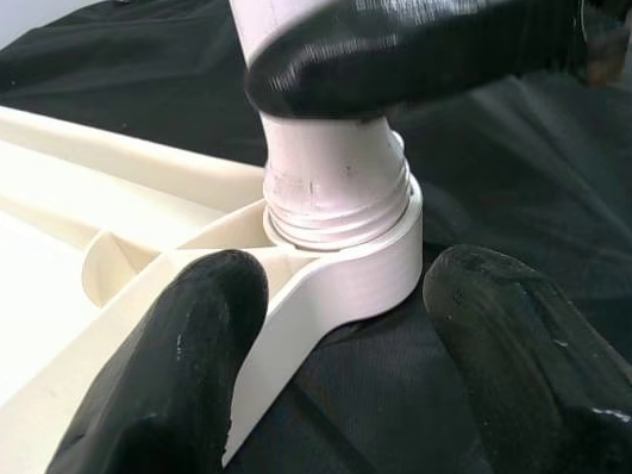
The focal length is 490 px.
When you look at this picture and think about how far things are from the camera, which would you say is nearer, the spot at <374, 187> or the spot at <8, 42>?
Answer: spot at <374, 187>
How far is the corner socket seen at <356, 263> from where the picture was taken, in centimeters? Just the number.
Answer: 17.5
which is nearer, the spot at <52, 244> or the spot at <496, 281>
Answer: spot at <496, 281>
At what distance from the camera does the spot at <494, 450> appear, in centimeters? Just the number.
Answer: 7.5
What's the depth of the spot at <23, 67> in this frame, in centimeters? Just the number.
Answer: 48.2
